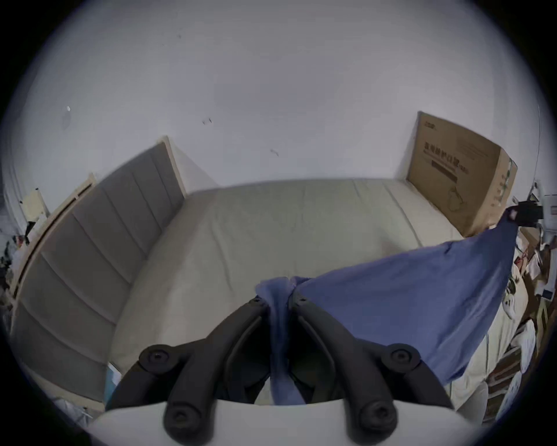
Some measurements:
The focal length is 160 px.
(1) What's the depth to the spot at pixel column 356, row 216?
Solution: 0.644 m.
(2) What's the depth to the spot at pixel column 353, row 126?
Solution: 0.737 m.
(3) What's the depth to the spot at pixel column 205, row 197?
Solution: 0.883 m.
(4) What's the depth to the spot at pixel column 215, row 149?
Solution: 0.790 m.
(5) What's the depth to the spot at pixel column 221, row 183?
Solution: 0.921 m.
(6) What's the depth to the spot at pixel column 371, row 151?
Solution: 0.824 m.
